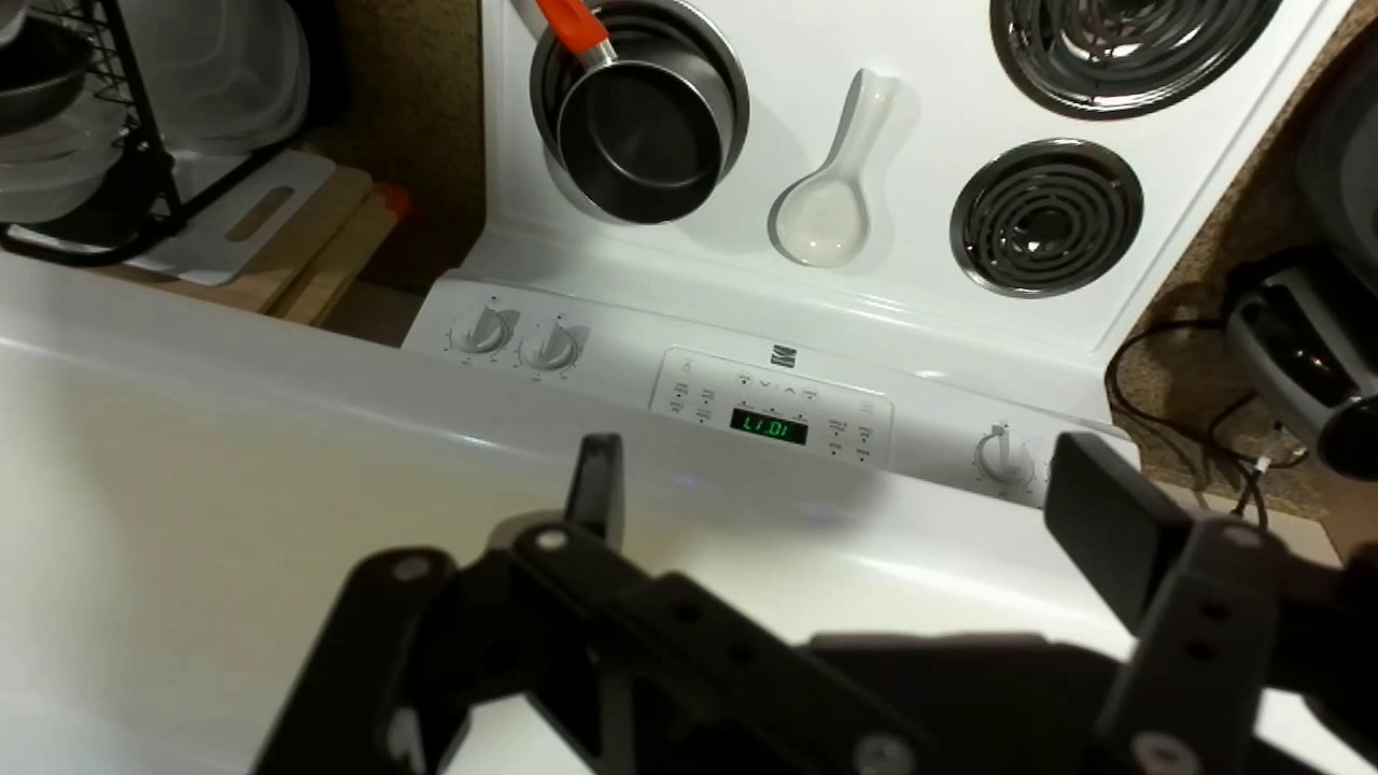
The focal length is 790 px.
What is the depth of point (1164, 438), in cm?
100.4
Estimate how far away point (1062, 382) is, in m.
0.912
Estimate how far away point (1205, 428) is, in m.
0.991
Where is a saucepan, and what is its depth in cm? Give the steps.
Position in the image: (648, 109)
Edges: (558, 116), (733, 94)
Span in pixels = √((733 - 558)² + (116 - 94)²) = 176 px
Actual span ≈ 17.5 cm
Depth = focal length · actual span / span in pixels = 790 · 17.5 / 176 = 78.6 cm
